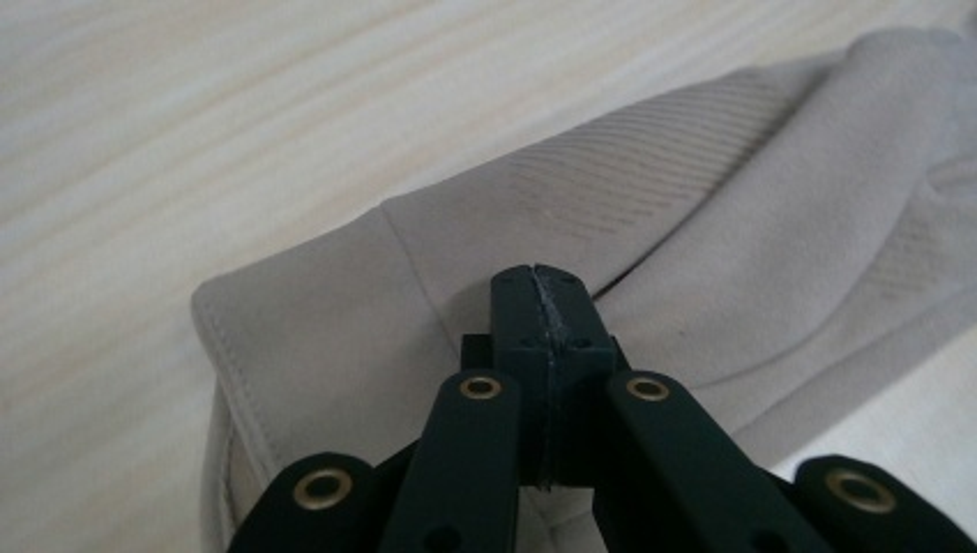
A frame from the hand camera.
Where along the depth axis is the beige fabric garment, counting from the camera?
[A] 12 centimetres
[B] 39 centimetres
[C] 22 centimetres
A

